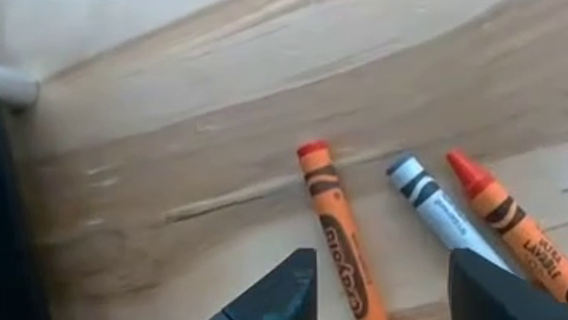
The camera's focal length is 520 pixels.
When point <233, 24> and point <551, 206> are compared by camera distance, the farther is point <233, 24>.
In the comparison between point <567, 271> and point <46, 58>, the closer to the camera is point <567, 271>.
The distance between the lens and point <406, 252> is 13.6 cm.
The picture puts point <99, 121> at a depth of 17.0 cm.
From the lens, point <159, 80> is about 16.3 cm away.
